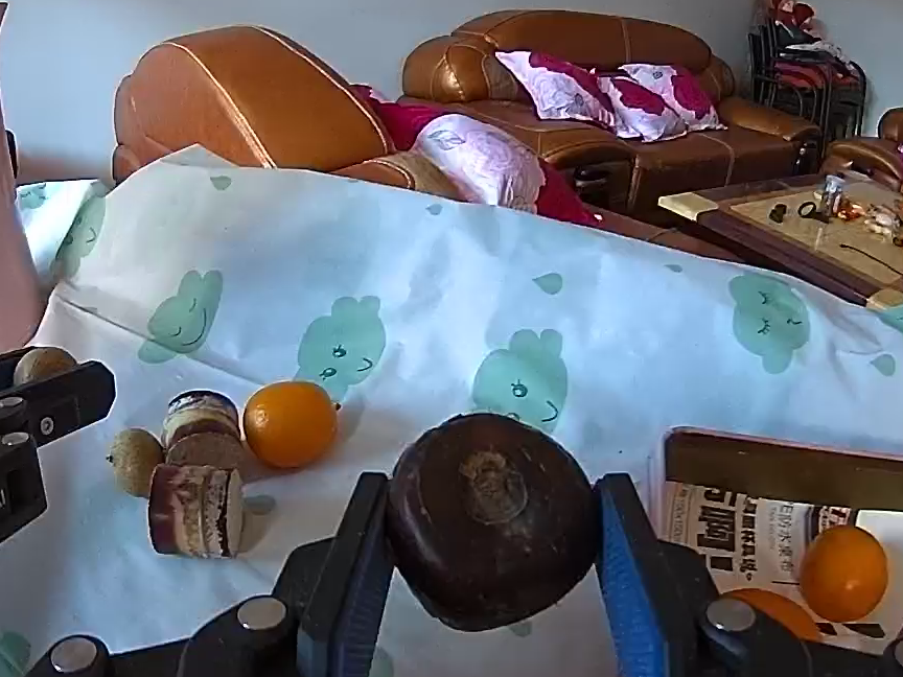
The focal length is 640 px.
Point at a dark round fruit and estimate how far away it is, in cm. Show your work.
Position in the image: (490, 504)
Endpoints: (441, 425), (537, 610)
Span in the image = √((537 − 441)² + (610 − 425)²) = 208 px
True span ≈ 3.7 cm
Distance = focal length × true span ÷ span in the image = 640 × 3.7 ÷ 208 = 11.4 cm
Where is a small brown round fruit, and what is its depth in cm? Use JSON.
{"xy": [136, 452], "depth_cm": 22.1}
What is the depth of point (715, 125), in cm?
294.4
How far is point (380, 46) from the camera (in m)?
2.455
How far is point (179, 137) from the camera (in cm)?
130.7
